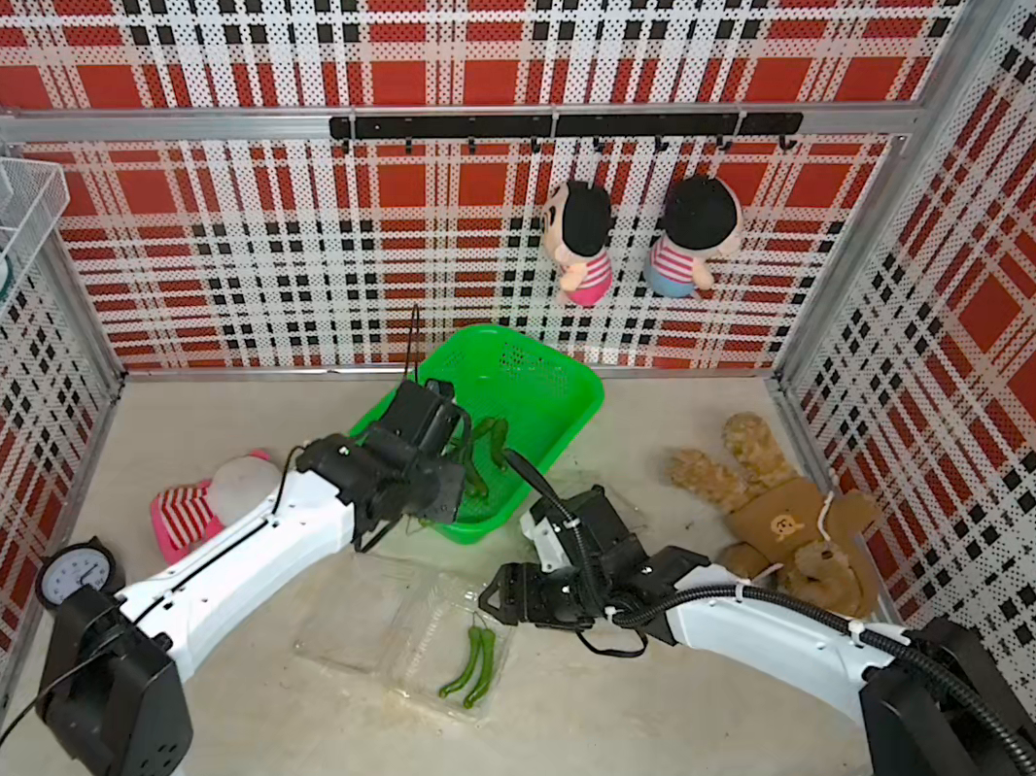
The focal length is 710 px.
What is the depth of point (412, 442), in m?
0.64
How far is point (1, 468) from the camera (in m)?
0.97
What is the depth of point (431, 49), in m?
0.86
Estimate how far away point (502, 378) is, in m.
1.21
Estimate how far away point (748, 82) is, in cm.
89.6
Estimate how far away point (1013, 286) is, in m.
0.81
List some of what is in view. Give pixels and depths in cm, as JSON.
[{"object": "brown teddy bear plush", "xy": [800, 537], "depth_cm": 93.3}, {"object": "black hook rail", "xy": [535, 130], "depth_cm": 90.4}]
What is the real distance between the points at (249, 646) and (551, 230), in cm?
67.9
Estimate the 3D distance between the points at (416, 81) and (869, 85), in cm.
57.1
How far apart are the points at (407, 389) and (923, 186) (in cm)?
80.6
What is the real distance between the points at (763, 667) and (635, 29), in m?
0.73
